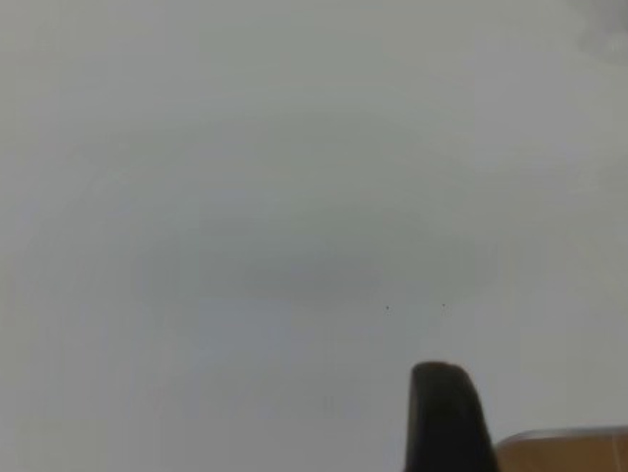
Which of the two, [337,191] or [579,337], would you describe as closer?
[579,337]

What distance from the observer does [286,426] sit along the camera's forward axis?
46.0 centimetres

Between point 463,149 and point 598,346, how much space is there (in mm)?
137

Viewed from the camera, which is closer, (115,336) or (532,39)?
(115,336)

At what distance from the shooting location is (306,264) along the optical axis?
0.497 m

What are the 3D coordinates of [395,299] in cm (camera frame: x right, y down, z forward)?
(4.5, 3.5, 48.8)

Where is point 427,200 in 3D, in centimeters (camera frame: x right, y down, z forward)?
(6.6, -2.1, 51.3)

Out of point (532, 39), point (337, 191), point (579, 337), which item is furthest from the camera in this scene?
point (532, 39)

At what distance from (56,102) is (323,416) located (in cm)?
25.4

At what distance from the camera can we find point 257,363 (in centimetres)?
47.3

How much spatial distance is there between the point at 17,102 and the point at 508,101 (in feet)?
0.989

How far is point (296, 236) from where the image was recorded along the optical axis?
1.654 ft

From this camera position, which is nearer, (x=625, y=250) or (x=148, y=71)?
(x=625, y=250)

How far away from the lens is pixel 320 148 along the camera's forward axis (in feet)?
1.730

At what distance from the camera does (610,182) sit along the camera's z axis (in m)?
0.517

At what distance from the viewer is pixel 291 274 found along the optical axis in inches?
19.46

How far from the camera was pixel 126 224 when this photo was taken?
50.8 centimetres

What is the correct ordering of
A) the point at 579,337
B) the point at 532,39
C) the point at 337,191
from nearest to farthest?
the point at 579,337, the point at 337,191, the point at 532,39

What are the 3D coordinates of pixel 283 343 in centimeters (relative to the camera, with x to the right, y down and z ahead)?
(-1.7, 5.9, 47.8)

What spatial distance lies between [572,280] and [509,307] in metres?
0.040

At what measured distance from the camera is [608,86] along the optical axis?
543mm

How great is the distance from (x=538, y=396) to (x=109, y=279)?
242mm

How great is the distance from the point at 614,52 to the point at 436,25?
111 millimetres
